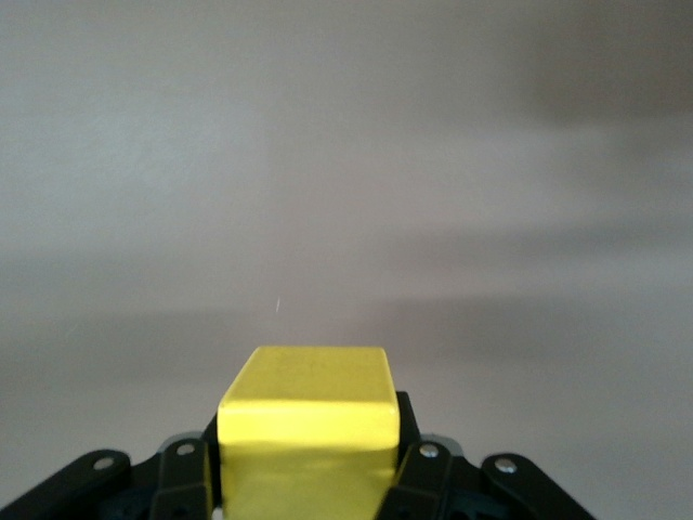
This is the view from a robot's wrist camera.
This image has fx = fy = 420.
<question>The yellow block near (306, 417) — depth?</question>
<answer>0.128m.</answer>
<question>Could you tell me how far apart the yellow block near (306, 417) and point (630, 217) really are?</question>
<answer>0.326m.</answer>
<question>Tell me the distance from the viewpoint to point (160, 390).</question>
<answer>0.356m.</answer>
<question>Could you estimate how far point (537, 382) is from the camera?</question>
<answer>0.358m.</answer>
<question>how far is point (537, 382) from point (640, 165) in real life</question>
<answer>0.195m.</answer>
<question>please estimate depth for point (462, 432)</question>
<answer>0.366m.</answer>
